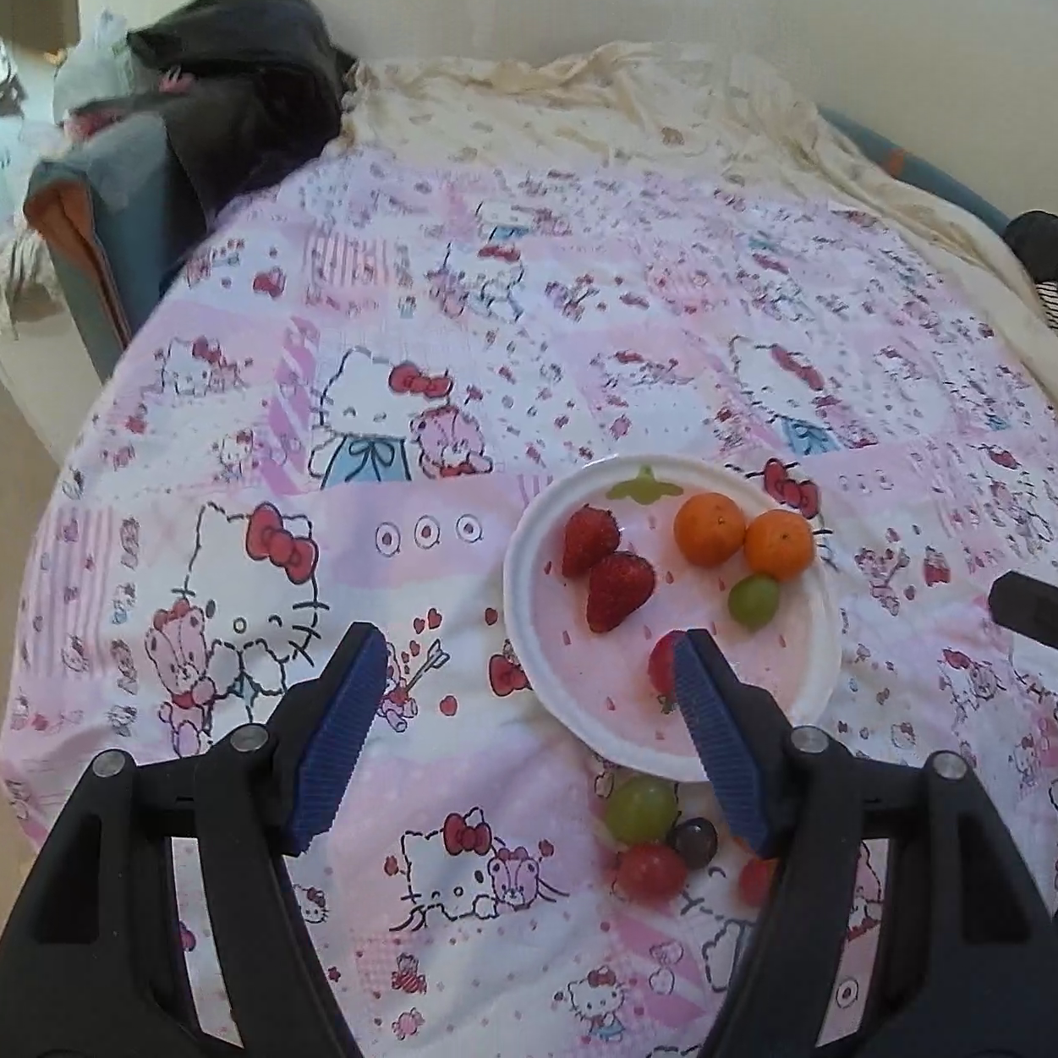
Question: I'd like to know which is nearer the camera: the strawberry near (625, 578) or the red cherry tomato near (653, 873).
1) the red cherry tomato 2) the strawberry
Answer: 1

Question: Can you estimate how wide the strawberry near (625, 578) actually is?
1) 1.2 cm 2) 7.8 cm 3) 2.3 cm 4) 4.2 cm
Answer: 4

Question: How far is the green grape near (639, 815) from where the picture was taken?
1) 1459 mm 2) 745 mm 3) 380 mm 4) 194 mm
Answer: 4

